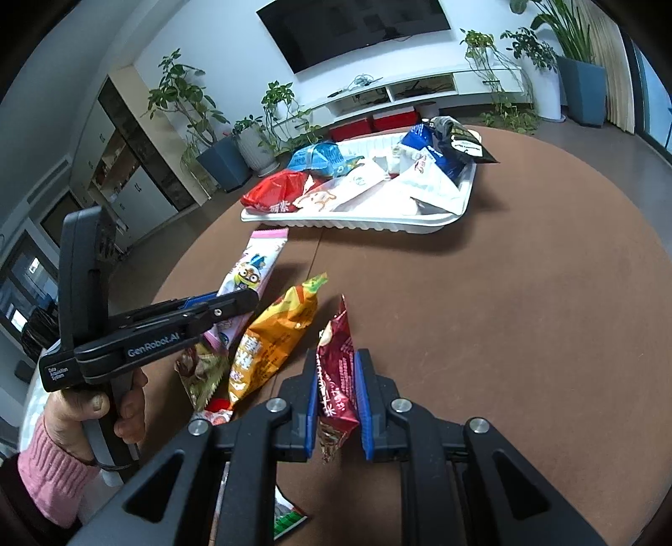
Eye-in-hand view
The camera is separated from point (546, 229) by 140 millimeters.
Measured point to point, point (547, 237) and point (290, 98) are 2053 millimeters apart.
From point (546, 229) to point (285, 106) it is 2070 millimeters.
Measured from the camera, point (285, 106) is 1582 millimeters away.
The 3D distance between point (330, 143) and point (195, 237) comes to 1911 millimeters.
